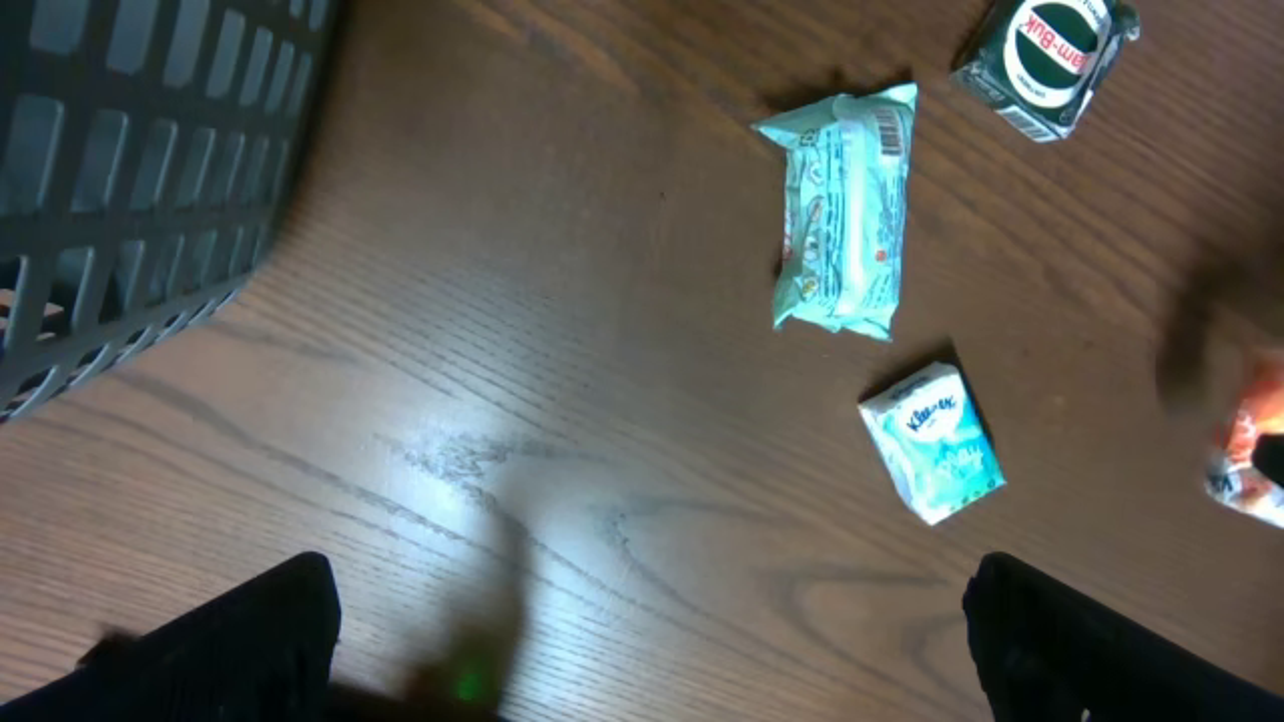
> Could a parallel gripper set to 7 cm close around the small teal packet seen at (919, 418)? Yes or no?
yes
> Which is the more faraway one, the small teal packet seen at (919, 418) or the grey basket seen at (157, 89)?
small teal packet
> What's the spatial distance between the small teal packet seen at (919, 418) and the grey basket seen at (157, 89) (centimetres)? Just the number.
33.6
